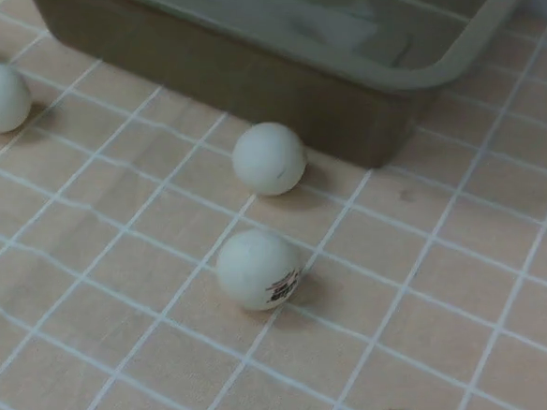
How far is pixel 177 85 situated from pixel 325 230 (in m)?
0.142

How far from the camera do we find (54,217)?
1.519 ft

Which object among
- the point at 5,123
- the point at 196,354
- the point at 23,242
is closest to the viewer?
the point at 196,354

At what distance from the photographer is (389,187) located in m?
0.495

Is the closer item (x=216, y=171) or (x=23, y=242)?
(x=23, y=242)

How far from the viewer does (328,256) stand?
0.457 metres

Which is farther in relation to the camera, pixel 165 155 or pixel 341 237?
pixel 165 155

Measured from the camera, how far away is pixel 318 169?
0.502 m

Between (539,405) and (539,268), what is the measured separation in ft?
0.280

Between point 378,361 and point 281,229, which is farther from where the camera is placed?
point 281,229

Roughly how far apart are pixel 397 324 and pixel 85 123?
0.228 metres

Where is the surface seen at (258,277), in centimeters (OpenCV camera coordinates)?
(-0.7, 3.4, 40.2)

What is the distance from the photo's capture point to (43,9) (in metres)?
0.546

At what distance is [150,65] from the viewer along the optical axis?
53.2 cm

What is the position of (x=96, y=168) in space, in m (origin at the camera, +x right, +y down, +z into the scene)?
(-0.103, -0.022, 0.492)

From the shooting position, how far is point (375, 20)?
23.67 inches

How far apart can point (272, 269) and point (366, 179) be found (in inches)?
4.67

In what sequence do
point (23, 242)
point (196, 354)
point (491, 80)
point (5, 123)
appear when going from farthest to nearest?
point (491, 80) > point (5, 123) > point (23, 242) > point (196, 354)

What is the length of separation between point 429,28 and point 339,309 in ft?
0.814

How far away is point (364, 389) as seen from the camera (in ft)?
1.312

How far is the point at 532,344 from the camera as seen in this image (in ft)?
1.394

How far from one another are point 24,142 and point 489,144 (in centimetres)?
27.9

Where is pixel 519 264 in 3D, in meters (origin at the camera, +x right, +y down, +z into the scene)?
(0.129, 0.032, 0.460)
